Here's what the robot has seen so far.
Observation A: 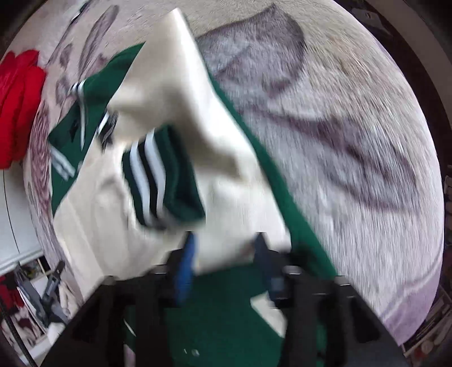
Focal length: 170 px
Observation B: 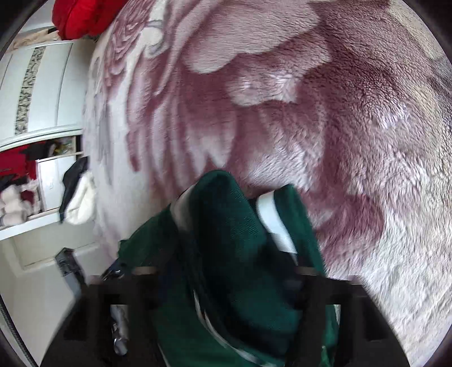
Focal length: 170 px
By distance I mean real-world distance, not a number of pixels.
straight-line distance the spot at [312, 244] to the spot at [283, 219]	2.5 centimeters
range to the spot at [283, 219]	10.5 centimeters
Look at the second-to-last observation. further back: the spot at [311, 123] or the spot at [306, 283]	the spot at [311, 123]
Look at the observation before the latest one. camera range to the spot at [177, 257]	8.3 centimeters
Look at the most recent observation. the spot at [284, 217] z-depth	10.5 centimeters
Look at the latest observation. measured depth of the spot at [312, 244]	9.8 centimeters
